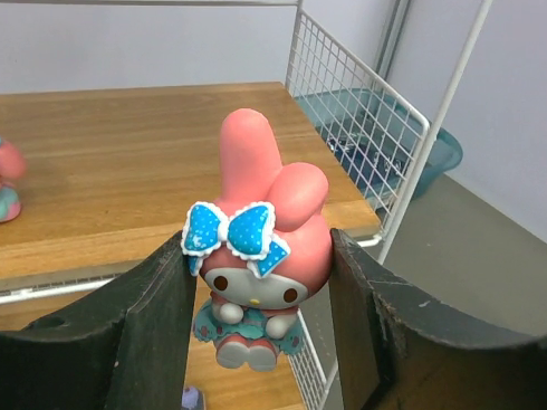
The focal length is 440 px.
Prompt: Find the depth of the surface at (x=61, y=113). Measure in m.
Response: Approximately 0.312 m

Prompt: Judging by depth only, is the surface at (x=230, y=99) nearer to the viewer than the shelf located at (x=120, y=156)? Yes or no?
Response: No

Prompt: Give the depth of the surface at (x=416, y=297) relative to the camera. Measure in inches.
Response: Approximately 3.6 in

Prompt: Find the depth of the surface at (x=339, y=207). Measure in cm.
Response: Approximately 26.7 cm

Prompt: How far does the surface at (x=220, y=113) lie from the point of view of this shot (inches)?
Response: Approximately 13.3 in

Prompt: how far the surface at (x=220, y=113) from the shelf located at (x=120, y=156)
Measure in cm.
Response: Approximately 9.1 cm

